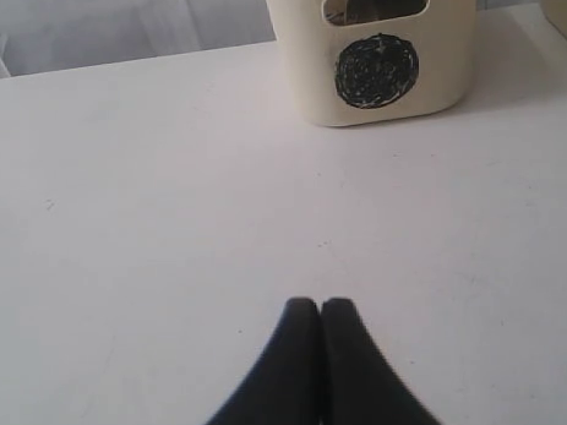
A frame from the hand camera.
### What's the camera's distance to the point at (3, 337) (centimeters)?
~37.9 centimeters

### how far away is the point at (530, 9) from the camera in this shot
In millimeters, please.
~648 millimeters

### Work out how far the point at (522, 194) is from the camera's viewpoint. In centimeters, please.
~40.1 centimeters

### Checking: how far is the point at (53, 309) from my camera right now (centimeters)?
~39.2 centimeters

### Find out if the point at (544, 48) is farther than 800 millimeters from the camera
No

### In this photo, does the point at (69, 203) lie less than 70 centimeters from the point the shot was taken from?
Yes

